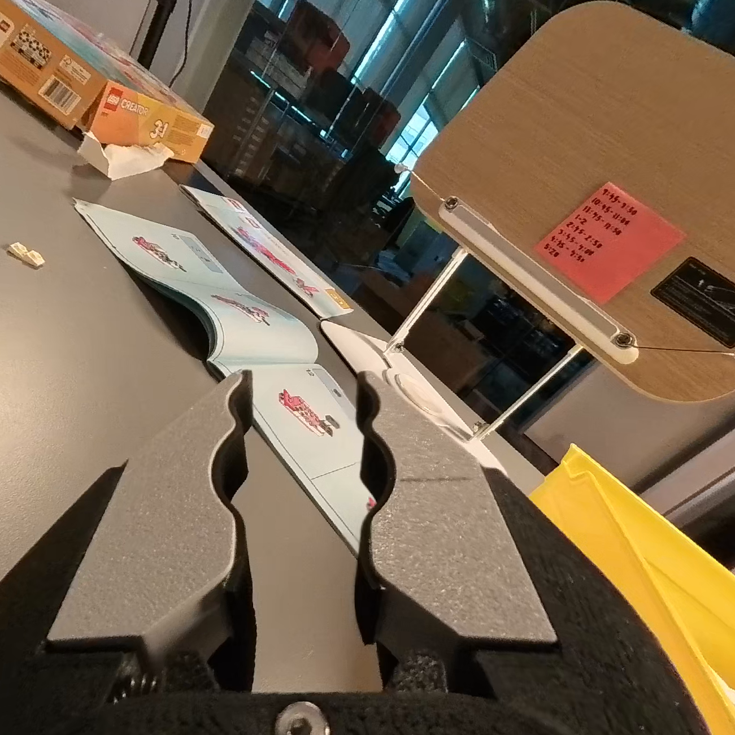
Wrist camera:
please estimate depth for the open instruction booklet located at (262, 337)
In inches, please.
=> approx. 12.9 inches
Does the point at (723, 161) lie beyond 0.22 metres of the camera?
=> yes
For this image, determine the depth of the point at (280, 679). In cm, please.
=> approx. 15.2 centimetres
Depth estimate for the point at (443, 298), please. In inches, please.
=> approx. 147.8 inches
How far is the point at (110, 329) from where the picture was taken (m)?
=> approx. 0.245 metres
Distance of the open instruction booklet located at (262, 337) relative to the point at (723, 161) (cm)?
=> approx. 39.1 centimetres
